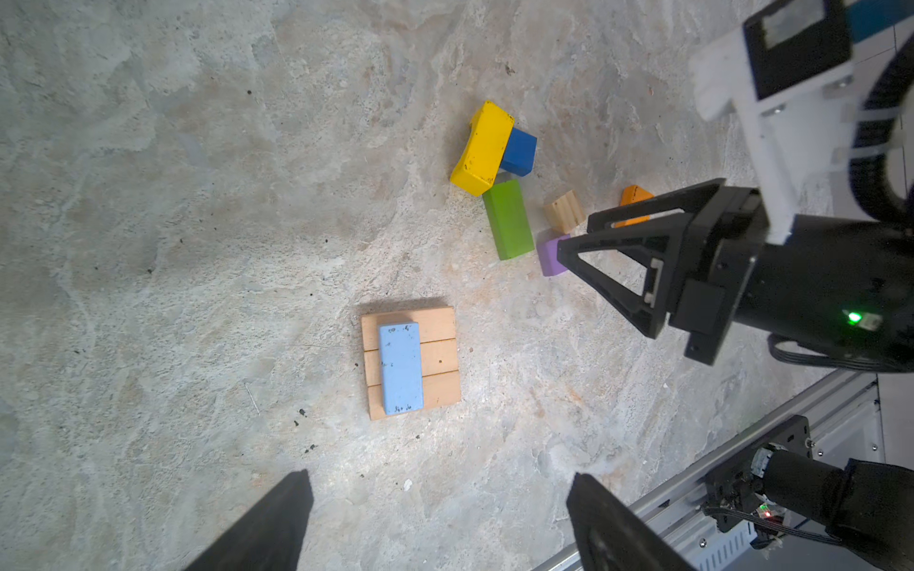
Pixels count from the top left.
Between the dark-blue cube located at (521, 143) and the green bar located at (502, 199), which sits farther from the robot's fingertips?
The dark-blue cube

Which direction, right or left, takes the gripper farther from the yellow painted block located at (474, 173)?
Left

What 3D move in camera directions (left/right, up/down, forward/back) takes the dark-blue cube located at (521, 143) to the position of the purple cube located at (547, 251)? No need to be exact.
Right: 27 millimeters, down: 85 millimeters, forward: 15 millimeters

